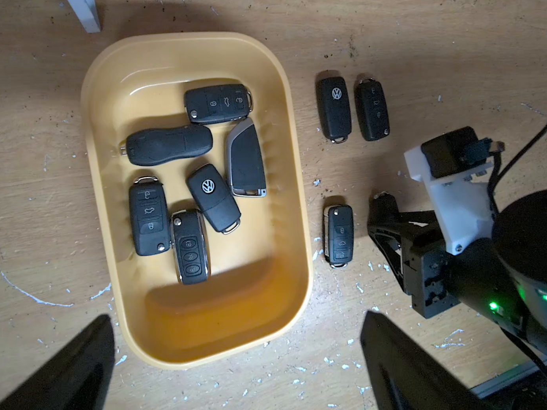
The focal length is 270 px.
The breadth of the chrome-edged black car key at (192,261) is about 30 mm.
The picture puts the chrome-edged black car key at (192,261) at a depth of 257 mm.
